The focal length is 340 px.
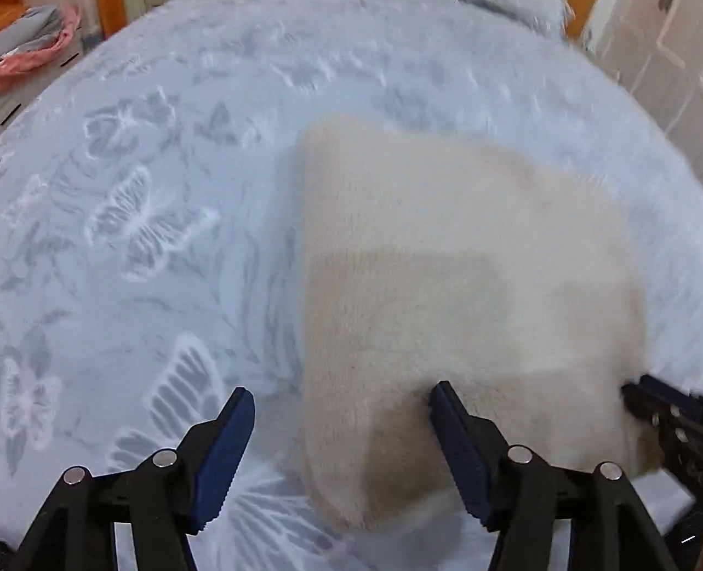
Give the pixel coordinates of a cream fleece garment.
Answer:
(456, 295)

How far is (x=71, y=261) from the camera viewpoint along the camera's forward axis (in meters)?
0.19

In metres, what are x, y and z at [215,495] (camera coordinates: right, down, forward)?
(-0.035, 0.054, 0.070)

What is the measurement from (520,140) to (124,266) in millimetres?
428

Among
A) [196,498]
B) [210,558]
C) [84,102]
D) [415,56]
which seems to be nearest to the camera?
[196,498]

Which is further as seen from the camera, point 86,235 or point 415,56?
point 415,56

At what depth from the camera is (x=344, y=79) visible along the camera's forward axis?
1.199 feet

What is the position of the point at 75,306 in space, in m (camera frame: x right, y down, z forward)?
(-0.191, 0.012, 0.176)

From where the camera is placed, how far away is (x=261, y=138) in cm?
28.0

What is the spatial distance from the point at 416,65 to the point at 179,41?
0.42 m

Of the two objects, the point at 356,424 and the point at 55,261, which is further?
the point at 55,261

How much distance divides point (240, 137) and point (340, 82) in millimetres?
164

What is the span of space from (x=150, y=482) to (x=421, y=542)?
149mm

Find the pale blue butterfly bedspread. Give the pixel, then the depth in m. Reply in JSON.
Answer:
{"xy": [120, 252], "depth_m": 0.202}

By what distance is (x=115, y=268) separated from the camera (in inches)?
7.68

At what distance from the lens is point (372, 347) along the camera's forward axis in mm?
148

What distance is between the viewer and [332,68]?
380mm

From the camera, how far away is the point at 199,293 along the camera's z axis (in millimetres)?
195

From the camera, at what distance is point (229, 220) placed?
0.743 ft
